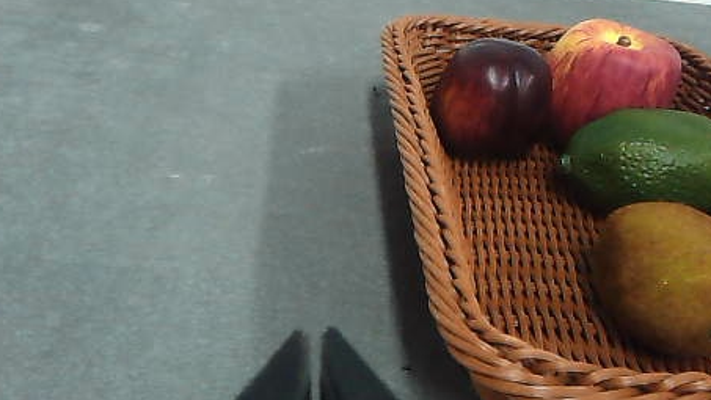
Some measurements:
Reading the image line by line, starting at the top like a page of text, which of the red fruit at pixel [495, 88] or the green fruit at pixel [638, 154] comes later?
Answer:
the green fruit
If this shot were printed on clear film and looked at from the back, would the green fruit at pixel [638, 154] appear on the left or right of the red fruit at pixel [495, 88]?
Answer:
left
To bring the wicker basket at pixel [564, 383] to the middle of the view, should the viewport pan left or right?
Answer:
right
